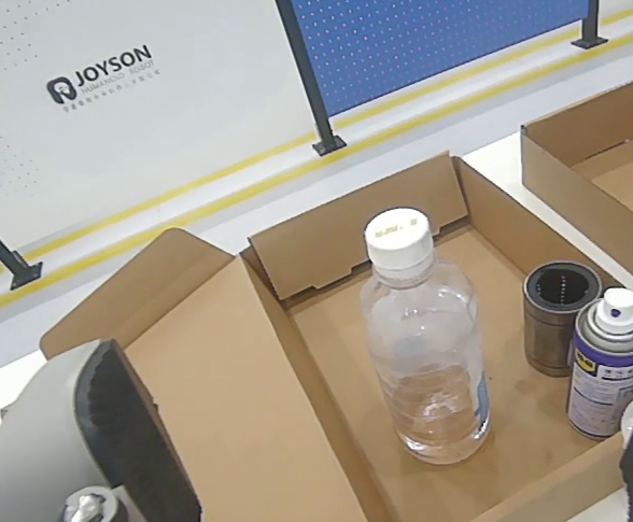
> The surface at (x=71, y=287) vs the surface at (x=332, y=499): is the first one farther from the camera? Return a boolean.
true
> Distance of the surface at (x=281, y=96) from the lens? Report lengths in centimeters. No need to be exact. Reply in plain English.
Roughly 245 cm from the viewpoint.
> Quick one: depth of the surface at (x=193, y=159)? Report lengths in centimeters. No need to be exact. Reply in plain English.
The camera is 249 cm from the surface at (x=193, y=159).
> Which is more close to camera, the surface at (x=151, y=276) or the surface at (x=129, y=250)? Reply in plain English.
I'd say the surface at (x=151, y=276).
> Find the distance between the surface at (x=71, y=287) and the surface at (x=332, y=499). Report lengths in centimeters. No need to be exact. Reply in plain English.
Approximately 229 cm.
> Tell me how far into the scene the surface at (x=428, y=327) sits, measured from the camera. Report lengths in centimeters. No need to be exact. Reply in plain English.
Roughly 25 cm from the viewpoint.
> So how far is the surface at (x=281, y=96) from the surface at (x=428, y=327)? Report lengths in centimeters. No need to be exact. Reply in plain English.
~233 cm
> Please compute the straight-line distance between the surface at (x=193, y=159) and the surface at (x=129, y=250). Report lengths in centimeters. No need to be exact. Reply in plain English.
About 49 cm.
